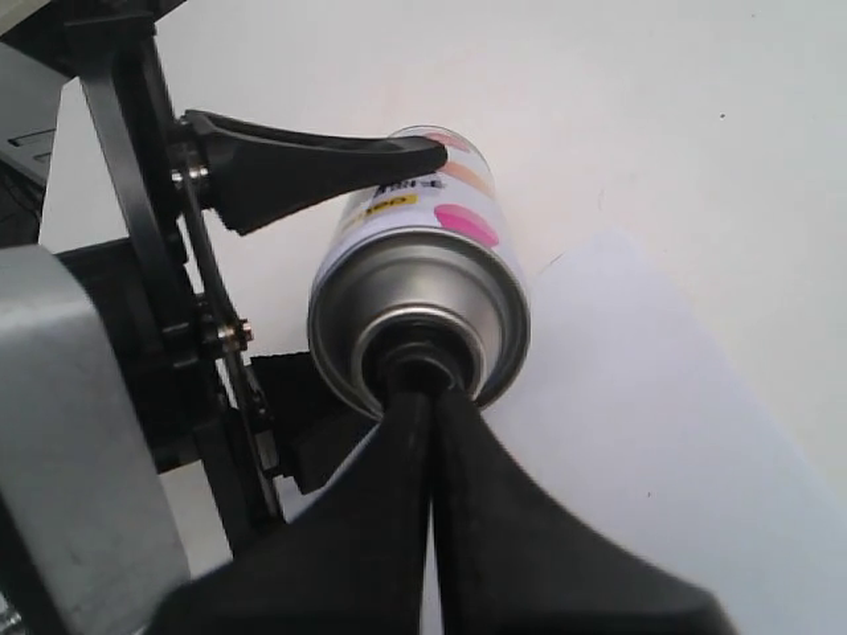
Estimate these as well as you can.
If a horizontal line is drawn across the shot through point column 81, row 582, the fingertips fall above it.
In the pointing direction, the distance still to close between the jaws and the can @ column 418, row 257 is 0.05 meters.
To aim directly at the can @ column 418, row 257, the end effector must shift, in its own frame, up.
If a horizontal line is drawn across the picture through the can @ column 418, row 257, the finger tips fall below it.
